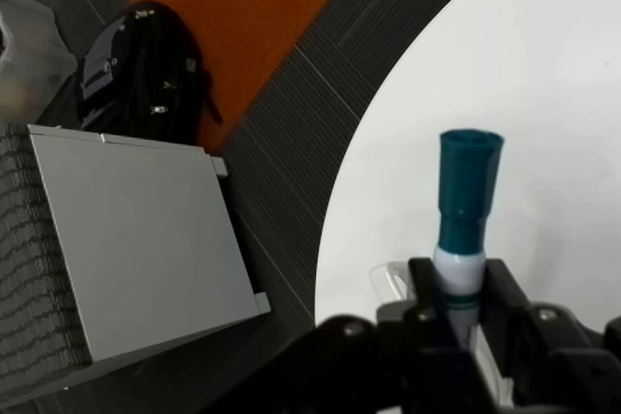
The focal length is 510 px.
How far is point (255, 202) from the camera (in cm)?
135.0
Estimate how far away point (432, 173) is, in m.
0.39
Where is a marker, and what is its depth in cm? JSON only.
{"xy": [471, 146], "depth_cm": 14.3}
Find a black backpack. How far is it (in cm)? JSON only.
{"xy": [144, 79], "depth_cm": 129.8}
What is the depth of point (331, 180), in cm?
124.1
